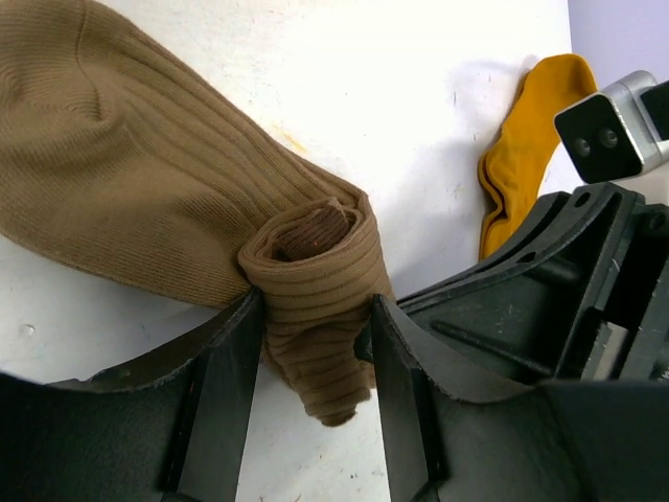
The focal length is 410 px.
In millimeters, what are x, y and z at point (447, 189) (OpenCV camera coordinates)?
(77, -43, 273)

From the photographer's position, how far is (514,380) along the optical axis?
0.162 meters

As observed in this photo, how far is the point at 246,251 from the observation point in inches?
5.91

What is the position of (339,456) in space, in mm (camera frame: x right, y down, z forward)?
(3, 100, 200)

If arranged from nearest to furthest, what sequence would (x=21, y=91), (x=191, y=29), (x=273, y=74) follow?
1. (x=21, y=91)
2. (x=191, y=29)
3. (x=273, y=74)

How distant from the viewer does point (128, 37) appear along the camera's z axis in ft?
0.427

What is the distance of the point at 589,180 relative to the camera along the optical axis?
0.671ft

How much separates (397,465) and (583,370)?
0.093 metres

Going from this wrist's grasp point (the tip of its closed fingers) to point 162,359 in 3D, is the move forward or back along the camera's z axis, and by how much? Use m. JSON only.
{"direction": "back", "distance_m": 0.065}

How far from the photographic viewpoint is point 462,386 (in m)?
0.069

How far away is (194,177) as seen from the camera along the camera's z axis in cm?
14.7

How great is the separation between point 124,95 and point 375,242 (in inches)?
3.86

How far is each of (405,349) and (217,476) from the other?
0.173ft

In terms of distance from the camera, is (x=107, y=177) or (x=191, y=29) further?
(x=191, y=29)

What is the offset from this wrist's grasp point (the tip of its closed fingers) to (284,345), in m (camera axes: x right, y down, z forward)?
(-0.012, 0.017, 0.005)

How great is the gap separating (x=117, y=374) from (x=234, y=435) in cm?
4.6

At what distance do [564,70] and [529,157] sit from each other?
8.5 cm

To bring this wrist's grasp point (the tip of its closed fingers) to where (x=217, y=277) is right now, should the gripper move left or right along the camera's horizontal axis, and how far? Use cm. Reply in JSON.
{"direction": "left", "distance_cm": 3.5}

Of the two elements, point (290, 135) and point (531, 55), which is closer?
point (290, 135)

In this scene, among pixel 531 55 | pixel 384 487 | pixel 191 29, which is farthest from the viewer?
pixel 531 55

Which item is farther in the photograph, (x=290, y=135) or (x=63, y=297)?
(x=290, y=135)

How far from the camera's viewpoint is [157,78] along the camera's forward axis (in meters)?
0.138

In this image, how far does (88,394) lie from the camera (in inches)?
1.78

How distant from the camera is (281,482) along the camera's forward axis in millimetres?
176

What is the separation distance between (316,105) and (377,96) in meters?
0.048

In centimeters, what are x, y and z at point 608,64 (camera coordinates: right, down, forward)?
(32.5, -22.3, 47.6)

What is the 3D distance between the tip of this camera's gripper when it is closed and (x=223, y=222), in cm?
4.6
